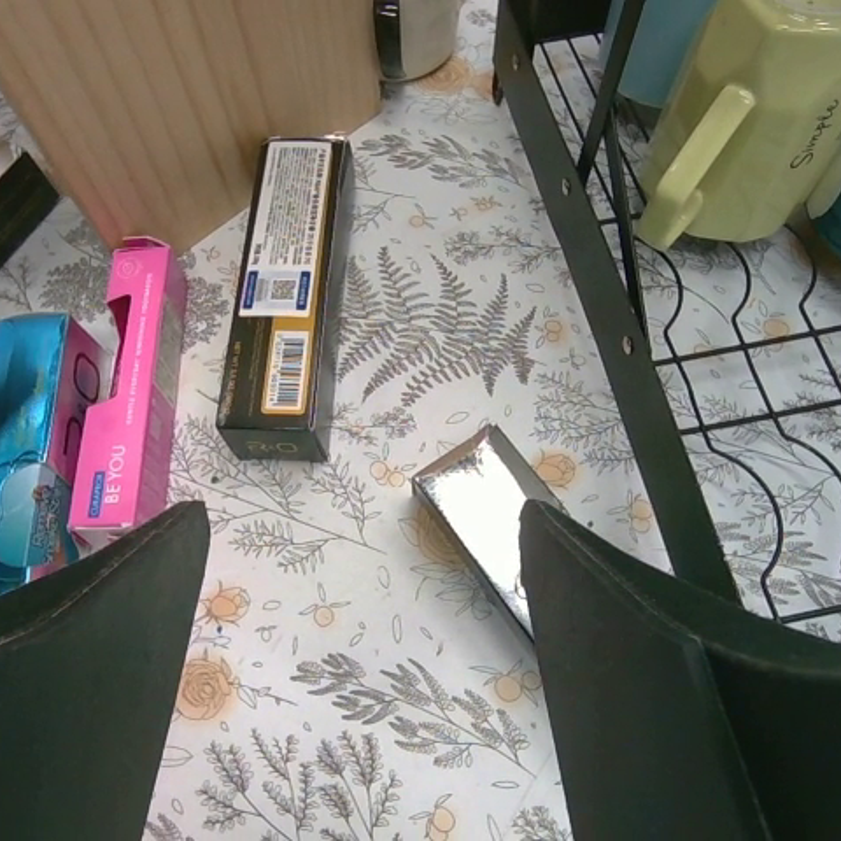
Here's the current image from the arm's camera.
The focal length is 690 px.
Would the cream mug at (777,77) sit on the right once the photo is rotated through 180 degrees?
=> no
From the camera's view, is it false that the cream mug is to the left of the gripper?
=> yes
